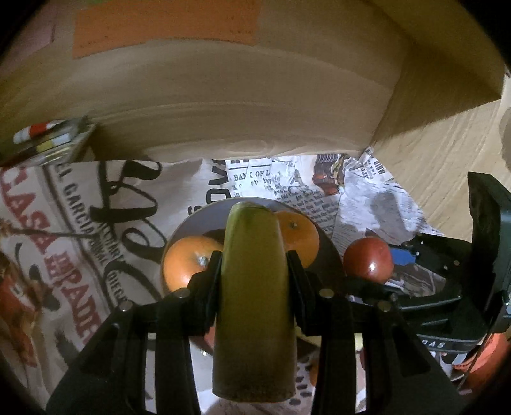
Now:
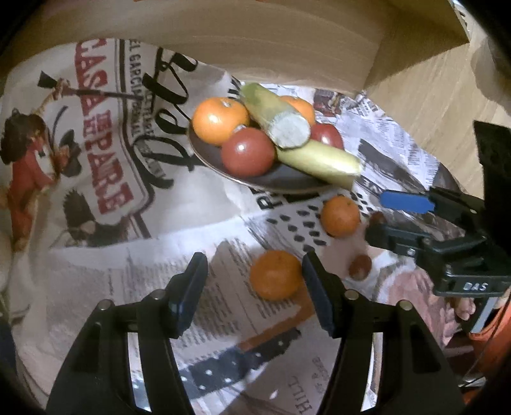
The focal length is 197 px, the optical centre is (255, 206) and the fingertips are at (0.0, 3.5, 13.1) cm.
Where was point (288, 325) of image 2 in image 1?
out of view
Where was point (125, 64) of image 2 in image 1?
[61, 202]
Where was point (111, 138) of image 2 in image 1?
[79, 271]
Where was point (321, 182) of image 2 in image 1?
[314, 345]
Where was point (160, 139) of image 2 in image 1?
[132, 270]
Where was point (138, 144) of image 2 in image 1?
[109, 277]
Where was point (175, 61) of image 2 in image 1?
[129, 174]
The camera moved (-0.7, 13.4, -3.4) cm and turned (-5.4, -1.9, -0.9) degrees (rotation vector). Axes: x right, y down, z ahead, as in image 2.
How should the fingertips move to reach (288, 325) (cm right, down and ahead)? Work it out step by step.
In image 1: out of view, so can't triangulate
Depth ~ 11.1 cm
Right of the camera ~ 2.2 cm
Down from the camera ~ 7.9 cm
From the fingertips = (right, down, depth) - fingertips = (2.2, 7.9, 11.1) - (0.0, 3.5, 13.1) = (2.2, 4.4, -2.0) cm
Between the fingers? no
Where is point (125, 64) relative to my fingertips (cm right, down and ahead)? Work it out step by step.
In image 1: (61, 202)
Lens distortion: too large to triangulate
Depth ~ 13.2 cm
Right of the camera ~ -13.8 cm
Down from the camera ~ -15.0 cm
From the fingertips = (right, down, depth) - fingertips = (-13.8, -15.0, 13.2) - (0.0, 3.5, 13.1) = (-13.8, -18.5, 0.1) cm
Between the fingers? no
